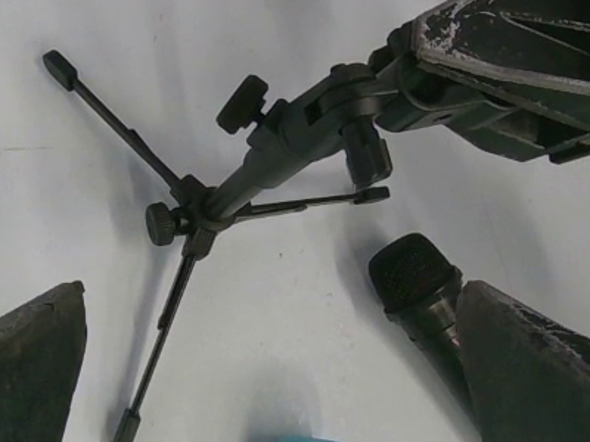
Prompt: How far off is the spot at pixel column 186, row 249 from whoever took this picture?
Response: 316 mm.

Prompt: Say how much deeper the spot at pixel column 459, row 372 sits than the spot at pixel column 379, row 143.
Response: 179 mm.

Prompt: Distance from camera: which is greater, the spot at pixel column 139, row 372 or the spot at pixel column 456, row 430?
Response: The spot at pixel column 456, row 430.

